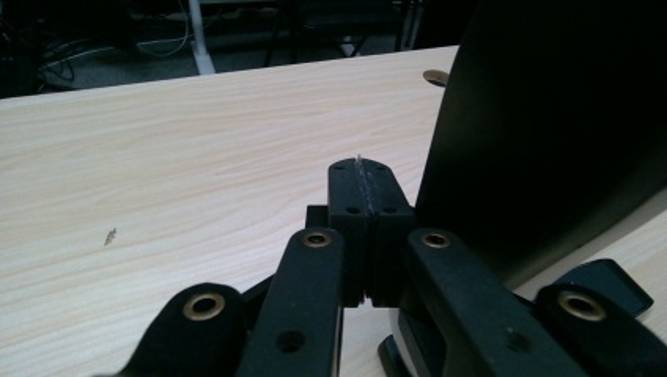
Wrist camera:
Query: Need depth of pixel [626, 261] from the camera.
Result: about 31.7 cm
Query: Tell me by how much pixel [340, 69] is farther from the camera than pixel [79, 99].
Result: about 11.4 cm
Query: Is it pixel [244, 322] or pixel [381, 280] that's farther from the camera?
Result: pixel [381, 280]
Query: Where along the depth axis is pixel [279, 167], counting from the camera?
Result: about 34.2 cm
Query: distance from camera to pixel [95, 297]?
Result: about 23.6 cm
